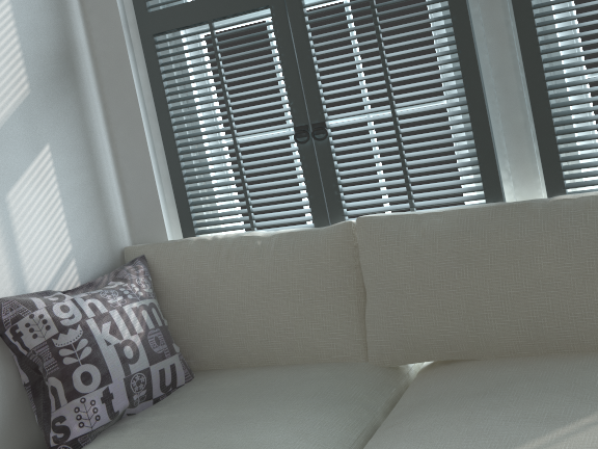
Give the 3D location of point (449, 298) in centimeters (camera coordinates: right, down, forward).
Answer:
(33, 16, 208)

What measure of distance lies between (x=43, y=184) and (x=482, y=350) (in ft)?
3.65

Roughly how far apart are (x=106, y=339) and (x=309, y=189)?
62cm

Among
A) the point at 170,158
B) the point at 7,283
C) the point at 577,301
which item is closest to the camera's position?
the point at 577,301

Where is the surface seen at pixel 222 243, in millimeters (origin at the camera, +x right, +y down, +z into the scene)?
(-198, 49, 2386)

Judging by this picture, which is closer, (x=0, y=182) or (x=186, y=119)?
(x=0, y=182)

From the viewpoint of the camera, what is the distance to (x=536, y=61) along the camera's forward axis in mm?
2042

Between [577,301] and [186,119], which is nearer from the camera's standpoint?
[577,301]

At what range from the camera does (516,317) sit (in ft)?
6.65

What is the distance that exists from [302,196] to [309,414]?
1.97ft

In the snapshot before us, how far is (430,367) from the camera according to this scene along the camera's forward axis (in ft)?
7.15

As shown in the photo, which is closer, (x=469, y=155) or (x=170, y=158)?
(x=469, y=155)

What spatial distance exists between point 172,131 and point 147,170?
156 millimetres

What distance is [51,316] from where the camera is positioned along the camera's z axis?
2077 mm

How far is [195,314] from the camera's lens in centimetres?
237

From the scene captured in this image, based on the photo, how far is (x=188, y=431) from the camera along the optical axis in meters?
1.98

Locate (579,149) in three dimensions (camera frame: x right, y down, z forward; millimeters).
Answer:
(609, -166, 2051)

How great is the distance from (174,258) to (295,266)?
36 centimetres

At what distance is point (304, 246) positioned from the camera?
227 centimetres

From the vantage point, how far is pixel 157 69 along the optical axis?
2.41 metres

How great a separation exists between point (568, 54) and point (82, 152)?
123 cm

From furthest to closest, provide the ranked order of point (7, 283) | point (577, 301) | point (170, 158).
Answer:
point (170, 158)
point (7, 283)
point (577, 301)

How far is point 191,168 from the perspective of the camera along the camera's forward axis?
98.6 inches
